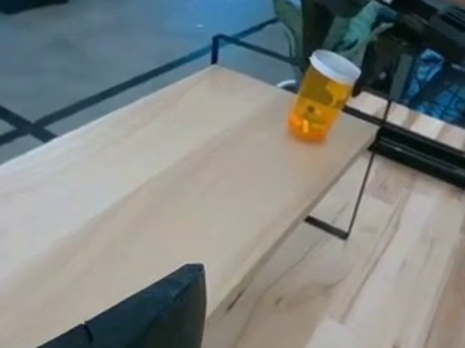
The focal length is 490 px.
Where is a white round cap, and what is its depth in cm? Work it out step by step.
Position in the image: (329, 62)
Opposite edges: (313, 51), (356, 80)
Span in pixels = √((356 - 313)² + (80 - 51)²) = 52 px
Actual span ≈ 4.3 cm
Depth = focal length · actual span / span in pixels = 490 · 4.3 / 52 = 40.5 cm
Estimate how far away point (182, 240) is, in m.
0.310
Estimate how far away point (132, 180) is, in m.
0.351
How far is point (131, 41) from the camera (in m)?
2.928
